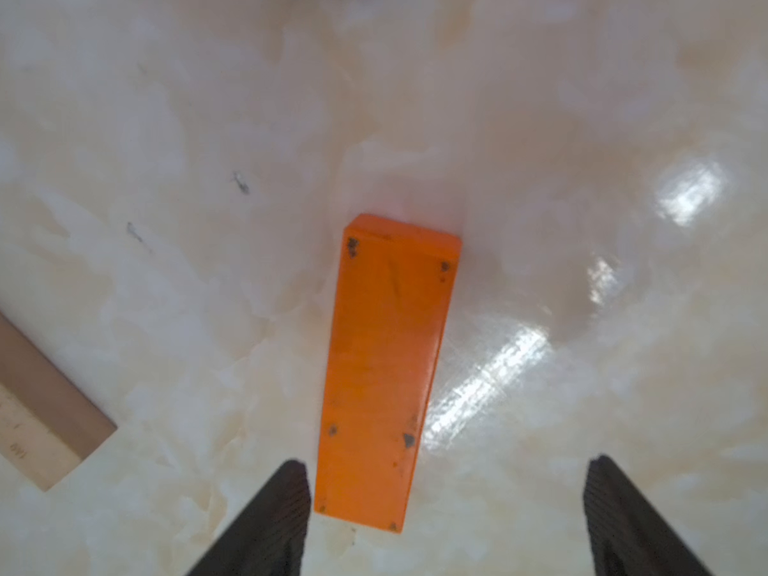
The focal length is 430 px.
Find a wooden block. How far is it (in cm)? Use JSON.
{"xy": [399, 261], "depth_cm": 10.4}
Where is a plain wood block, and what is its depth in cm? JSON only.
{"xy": [20, 391], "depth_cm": 13.5}
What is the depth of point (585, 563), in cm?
14.7
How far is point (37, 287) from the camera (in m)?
0.137
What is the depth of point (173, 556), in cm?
17.0
